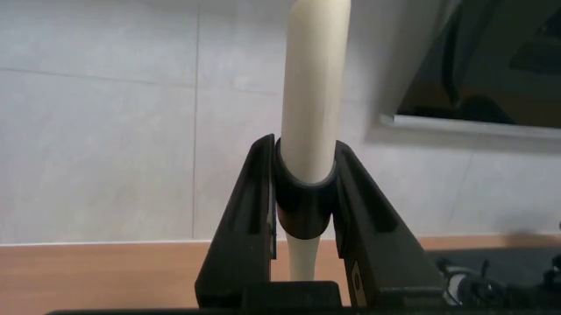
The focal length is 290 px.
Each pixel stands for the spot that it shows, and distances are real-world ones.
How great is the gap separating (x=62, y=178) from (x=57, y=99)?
0.18 meters

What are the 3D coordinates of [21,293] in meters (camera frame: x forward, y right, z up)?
(0.497, -0.457, -0.234)

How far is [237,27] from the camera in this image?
0.58 meters

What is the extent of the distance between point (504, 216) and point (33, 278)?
4.443ft

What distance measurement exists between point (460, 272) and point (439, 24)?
0.64 m

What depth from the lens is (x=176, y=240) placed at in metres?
0.76

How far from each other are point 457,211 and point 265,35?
0.83 m

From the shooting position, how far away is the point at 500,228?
1.03 m

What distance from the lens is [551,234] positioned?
109.2 centimetres

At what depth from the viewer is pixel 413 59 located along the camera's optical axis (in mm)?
684

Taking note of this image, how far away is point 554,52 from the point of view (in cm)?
58.9

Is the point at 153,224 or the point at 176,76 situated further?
the point at 153,224

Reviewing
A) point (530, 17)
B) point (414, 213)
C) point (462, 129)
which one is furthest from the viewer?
point (414, 213)

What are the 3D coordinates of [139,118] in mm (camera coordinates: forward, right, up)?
(617, -305, 93)

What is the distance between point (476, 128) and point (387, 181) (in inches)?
10.19

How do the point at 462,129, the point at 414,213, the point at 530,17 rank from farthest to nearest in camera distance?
1. the point at 414,213
2. the point at 462,129
3. the point at 530,17

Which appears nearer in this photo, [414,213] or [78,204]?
[78,204]

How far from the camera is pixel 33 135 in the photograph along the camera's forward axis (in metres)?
0.59

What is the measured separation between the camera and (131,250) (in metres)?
0.64

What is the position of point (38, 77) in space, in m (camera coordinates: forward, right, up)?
(0.551, -0.475, 0.165)

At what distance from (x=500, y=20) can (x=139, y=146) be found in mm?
785

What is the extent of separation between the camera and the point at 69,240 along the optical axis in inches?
27.38

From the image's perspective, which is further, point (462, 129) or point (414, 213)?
point (414, 213)
